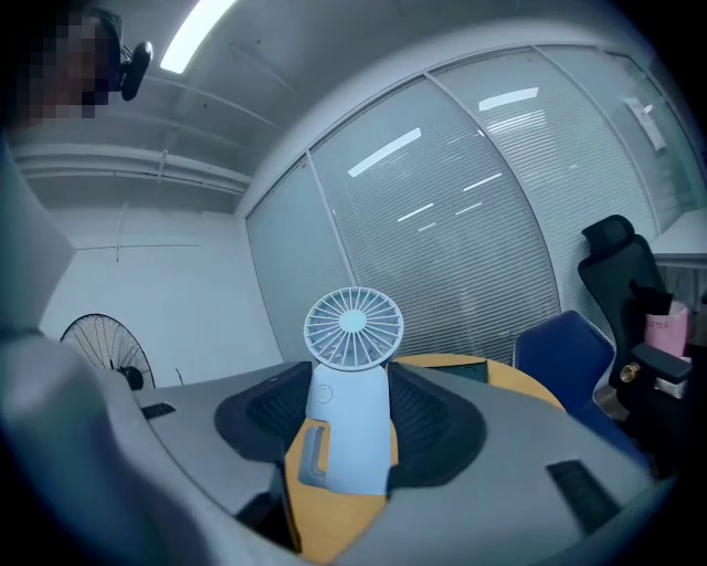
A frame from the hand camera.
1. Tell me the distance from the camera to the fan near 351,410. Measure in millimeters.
85
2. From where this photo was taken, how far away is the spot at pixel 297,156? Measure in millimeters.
1236
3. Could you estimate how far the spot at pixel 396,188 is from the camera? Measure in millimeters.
904
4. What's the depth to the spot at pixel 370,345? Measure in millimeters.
107
